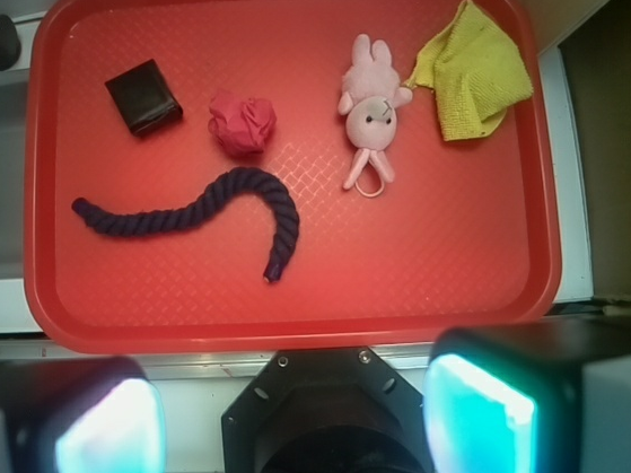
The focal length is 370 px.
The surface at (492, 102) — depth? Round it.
~11 inches

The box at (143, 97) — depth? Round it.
~11 inches

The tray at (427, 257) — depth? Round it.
~12 inches

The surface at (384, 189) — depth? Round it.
~12 inches

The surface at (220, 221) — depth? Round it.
~11 inches

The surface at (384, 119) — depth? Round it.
~11 inches

